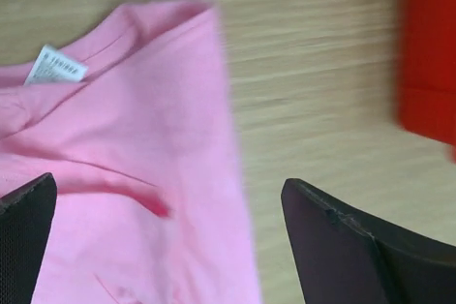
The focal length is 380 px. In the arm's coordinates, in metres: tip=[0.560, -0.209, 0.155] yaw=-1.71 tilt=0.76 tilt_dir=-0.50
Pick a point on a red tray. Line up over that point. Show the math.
Red tray: at (441, 15)
Where the gripper would land: (116, 131)
Gap right in the image ≈ 0.249 m
Gap up in the image ≈ 0.085 m
Image right, in the arm's axes = (cos(yaw), sin(yaw)) = (cos(-1.71), sin(-1.71)) = (-0.139, -0.990)
Image up, in the arm's axes = (-sin(yaw), cos(yaw)) = (0.990, -0.139)
Move = gap right × image right + gap up × image up = 0.249 × (-0.139, -0.990) + 0.085 × (0.990, -0.139) = (0.050, -0.258) m
New position = tip + move = (0.560, -0.209) + (0.050, -0.258) = (0.610, -0.467) m
Length of the move = √(0.050² + (-0.258)²) = 0.263 m
Lined up before the move (within 0.02 m)? 0.263 ≥ 0.02, so no
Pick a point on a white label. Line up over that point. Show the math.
White label: at (55, 67)
Where the gripper would land: (116, 131)
Gap right in the image ≈ -0.038 m
Gap up in the image ≈ 0.044 m
Image right, in the arm's axes = (cos(yaw), sin(yaw)) = (cos(-1.71), sin(-1.71)) = (-0.139, -0.990)
Image up, in the arm's axes = (-sin(yaw), cos(yaw)) = (0.990, -0.139)
Move = gap right × image right + gap up × image up = -0.038 × (-0.139, -0.990) + 0.044 × (0.990, -0.139) = (0.049, 0.032) m
New position = tip + move = (0.560, -0.209) + (0.049, 0.032) = (0.609, -0.177) m
Length of the move = √(0.049² + 0.032²) = 0.059 m
Lined up before the move (within 0.02 m)? 0.059 ≥ 0.02, so no
